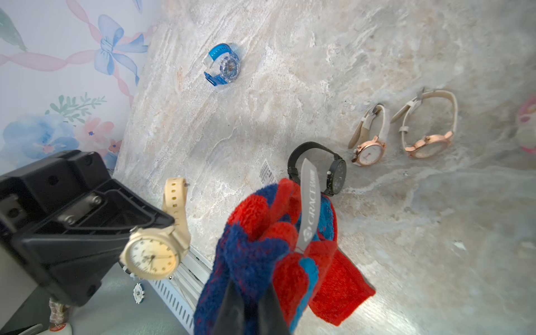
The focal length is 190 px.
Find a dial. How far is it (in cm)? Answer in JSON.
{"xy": [153, 258], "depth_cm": 11.5}
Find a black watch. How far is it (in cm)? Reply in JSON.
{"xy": [337, 169], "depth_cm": 21.9}
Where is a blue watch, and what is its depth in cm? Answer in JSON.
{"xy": [229, 62], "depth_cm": 33.4}
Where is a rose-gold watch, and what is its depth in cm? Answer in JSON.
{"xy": [432, 144], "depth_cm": 19.3}
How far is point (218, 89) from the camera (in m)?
0.381
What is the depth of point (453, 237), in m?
0.185
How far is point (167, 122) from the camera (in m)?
0.461
